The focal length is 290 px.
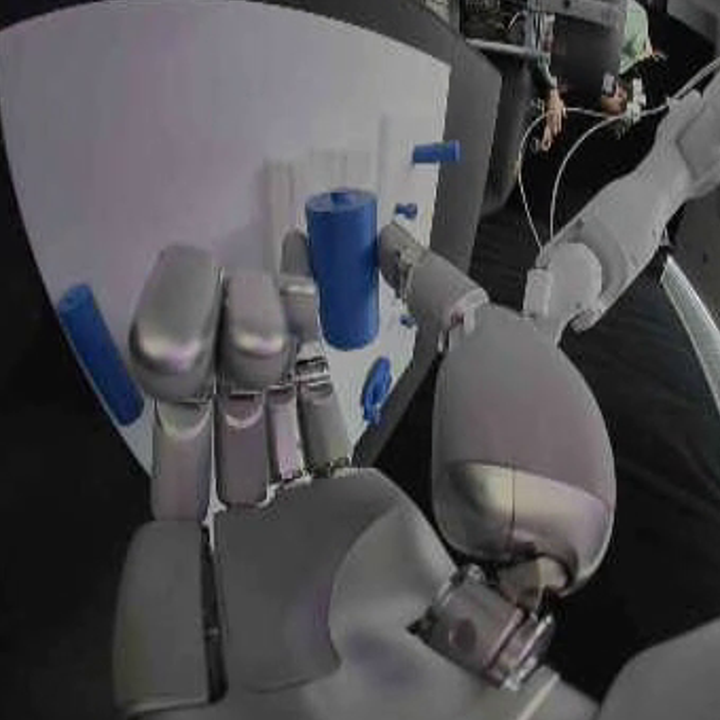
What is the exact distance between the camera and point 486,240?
2.11 m

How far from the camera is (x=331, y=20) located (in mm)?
113

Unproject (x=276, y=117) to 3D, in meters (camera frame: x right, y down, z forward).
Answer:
(-0.043, -0.097, 0.118)

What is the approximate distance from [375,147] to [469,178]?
0.36 m

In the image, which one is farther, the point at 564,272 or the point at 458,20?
the point at 458,20

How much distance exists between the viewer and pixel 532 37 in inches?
27.40

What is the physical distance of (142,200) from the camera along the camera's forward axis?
0.278 ft

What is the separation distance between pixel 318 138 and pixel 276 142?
33 mm

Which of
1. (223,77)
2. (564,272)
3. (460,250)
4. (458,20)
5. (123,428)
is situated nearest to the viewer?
(223,77)

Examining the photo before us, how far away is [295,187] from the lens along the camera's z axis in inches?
5.79

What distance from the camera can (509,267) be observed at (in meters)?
1.90

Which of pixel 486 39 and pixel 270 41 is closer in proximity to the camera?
pixel 270 41

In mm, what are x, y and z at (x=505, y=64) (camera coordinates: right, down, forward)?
(666, -1030, 883)

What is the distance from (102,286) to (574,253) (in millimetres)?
433

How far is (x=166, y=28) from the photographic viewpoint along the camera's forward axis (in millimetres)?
60

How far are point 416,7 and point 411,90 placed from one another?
0.208 ft

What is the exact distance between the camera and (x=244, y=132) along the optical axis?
0.355 feet

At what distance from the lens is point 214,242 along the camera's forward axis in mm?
120

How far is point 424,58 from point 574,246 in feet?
0.86

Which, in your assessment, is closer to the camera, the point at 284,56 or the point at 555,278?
the point at 284,56

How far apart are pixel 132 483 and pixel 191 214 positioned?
0.400 feet

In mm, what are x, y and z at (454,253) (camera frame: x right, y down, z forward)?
(194, -172, 545)

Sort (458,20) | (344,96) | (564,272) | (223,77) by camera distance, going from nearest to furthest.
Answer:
(223,77)
(344,96)
(564,272)
(458,20)
